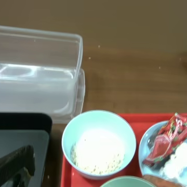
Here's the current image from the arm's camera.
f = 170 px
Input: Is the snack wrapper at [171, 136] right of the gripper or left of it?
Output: right
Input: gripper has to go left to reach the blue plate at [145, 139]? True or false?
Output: false
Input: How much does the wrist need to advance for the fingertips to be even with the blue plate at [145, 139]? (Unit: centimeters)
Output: around 18.3 cm
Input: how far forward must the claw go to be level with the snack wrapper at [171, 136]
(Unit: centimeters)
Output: around 18.2 cm
